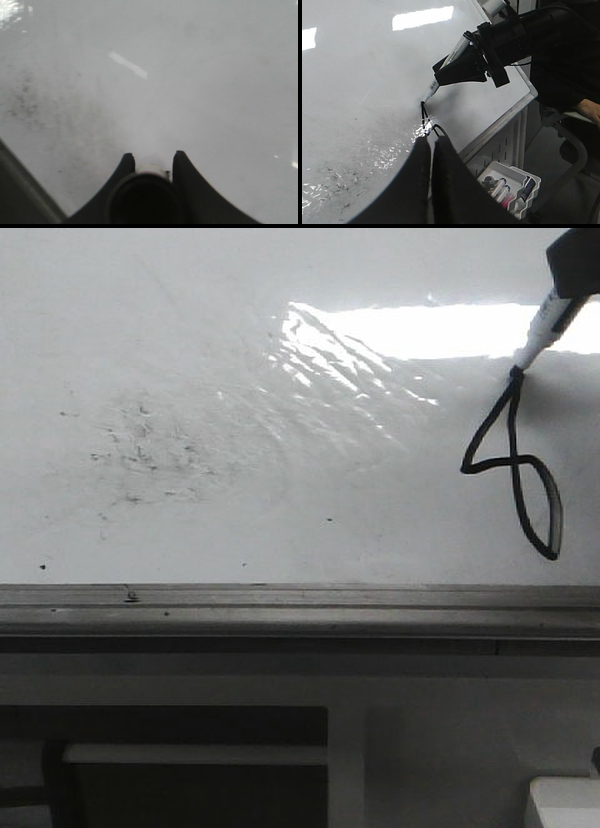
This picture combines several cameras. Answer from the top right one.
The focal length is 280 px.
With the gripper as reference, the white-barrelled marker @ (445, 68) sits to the right.
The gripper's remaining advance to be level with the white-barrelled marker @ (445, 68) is 11.4in.
